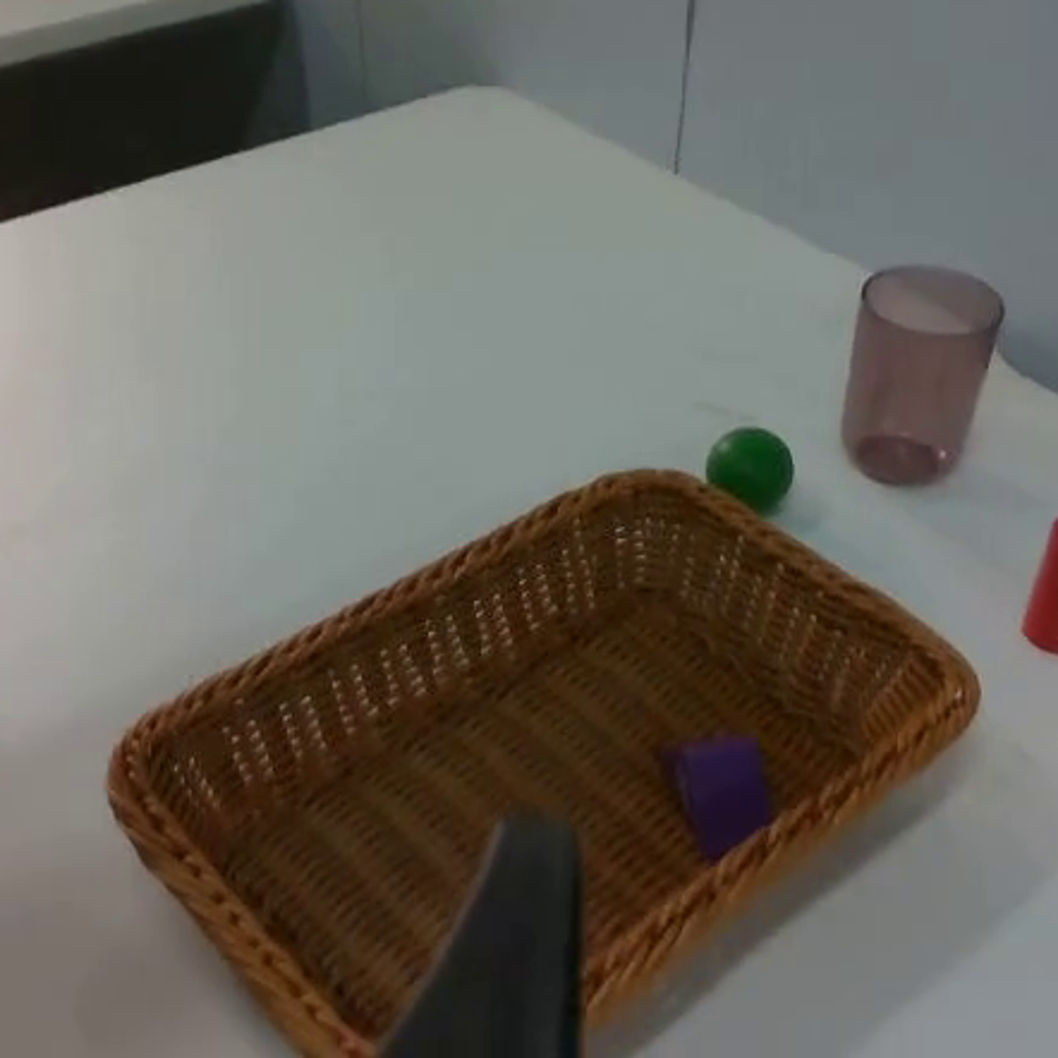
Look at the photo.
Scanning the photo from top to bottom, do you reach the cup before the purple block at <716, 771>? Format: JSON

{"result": "yes"}

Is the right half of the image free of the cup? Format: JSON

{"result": "no"}

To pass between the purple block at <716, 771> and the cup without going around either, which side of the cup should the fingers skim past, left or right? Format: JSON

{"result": "left"}

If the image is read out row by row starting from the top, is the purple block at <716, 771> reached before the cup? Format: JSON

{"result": "no"}

